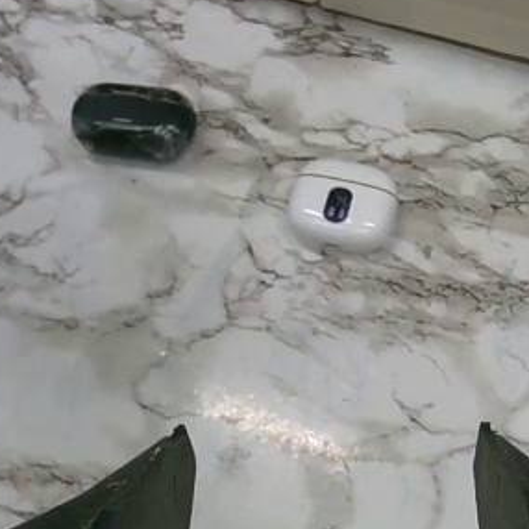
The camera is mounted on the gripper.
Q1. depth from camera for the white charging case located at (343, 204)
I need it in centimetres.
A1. 35.5

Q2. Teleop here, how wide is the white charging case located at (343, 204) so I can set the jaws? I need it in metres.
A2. 0.053

